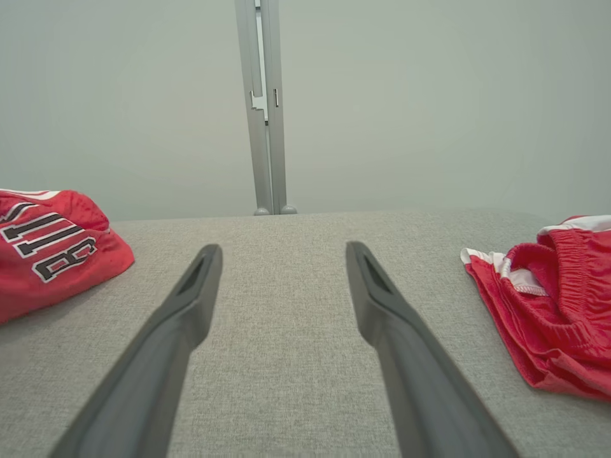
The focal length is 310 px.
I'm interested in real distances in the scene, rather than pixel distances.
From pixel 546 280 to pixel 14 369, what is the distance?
1.407 feet

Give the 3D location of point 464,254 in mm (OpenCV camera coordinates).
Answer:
(162, 26, 340)

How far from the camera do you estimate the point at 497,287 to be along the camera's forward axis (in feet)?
0.945

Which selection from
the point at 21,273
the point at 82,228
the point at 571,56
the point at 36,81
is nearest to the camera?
the point at 21,273

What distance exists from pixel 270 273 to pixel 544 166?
733 mm

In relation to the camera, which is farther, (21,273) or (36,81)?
(36,81)

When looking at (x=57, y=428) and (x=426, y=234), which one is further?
(x=426, y=234)

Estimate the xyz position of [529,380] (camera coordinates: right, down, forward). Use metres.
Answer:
(0.145, 0.098, 0.215)

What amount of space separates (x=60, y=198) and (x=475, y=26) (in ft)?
2.376

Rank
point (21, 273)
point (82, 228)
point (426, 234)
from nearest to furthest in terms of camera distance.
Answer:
point (21, 273) → point (82, 228) → point (426, 234)

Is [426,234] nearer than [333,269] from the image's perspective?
No

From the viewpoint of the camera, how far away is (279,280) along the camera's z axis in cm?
29.9

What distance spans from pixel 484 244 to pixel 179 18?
0.624m

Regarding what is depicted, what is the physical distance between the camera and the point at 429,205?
77.8 centimetres

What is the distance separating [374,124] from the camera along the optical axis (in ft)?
2.227

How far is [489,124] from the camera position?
0.690 metres

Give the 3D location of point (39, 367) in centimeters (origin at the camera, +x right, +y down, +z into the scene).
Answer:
(-19.7, 10.3, 20.8)

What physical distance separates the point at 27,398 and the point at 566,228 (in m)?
0.427

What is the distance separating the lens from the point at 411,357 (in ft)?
0.228

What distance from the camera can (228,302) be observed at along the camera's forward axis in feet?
0.891

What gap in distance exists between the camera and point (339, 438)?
0.182m

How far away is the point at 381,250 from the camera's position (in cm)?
35.3

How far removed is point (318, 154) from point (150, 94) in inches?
14.81
